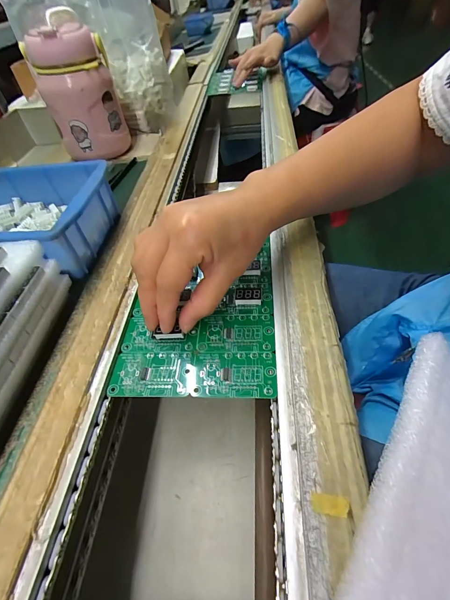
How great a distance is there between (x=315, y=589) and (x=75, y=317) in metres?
0.239

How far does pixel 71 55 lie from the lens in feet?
1.317

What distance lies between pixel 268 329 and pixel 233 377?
0.167ft

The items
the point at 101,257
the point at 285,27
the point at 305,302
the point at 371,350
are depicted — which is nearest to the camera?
the point at 305,302

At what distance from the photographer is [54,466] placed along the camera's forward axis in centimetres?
18.2

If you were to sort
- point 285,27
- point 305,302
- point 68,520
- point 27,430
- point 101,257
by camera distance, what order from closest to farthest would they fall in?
point 68,520 → point 27,430 → point 305,302 → point 101,257 → point 285,27

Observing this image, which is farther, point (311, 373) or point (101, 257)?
point (101, 257)

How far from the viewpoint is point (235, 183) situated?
1.996 ft

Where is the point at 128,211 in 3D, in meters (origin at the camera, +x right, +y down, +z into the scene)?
(-0.116, -0.106, 0.362)

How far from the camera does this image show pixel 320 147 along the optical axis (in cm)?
26.0

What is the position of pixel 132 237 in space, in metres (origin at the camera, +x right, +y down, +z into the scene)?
(-0.100, -0.068, 0.328)

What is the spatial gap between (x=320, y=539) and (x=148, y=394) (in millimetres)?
135

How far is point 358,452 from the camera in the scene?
0.170 meters

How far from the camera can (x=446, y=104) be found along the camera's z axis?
0.783ft

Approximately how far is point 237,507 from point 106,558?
0.352ft

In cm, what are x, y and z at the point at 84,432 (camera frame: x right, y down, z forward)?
(-9.3, 8.9, 20.1)

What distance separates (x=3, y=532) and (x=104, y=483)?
0.062 meters

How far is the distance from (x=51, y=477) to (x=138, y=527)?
0.395 ft

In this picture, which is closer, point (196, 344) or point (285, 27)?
point (196, 344)

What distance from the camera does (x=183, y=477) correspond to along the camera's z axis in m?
0.274

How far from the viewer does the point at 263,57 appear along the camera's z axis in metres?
0.666

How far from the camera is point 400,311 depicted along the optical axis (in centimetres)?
37.5
